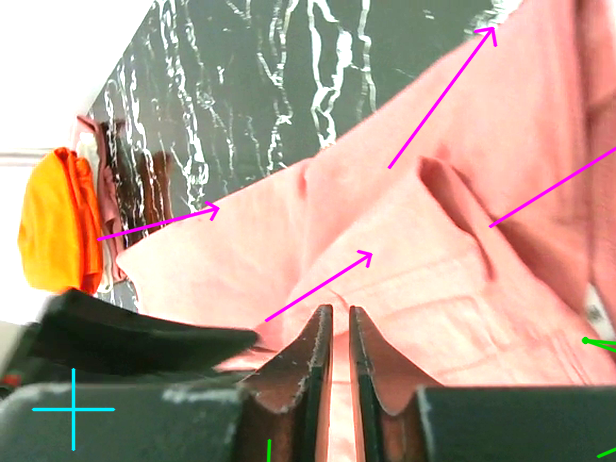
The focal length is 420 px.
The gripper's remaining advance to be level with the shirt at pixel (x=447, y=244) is 5.4 centimetres.
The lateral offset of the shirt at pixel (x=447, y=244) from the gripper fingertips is 5.1 centimetres right.
